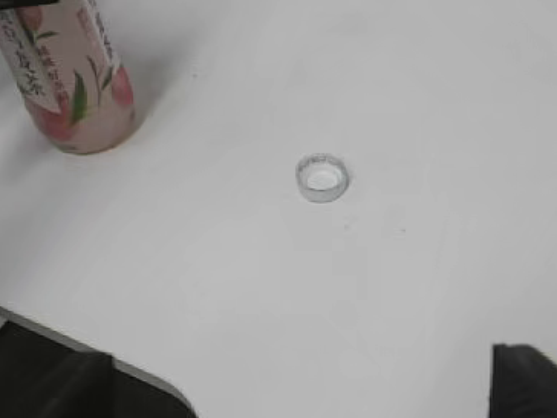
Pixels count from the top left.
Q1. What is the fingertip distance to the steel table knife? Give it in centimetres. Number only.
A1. No steel table knife in view.

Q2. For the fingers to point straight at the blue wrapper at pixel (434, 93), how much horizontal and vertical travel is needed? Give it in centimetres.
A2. Not in this picture.

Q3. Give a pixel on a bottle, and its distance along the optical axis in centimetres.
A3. (49, 46), 39.3 centimeters

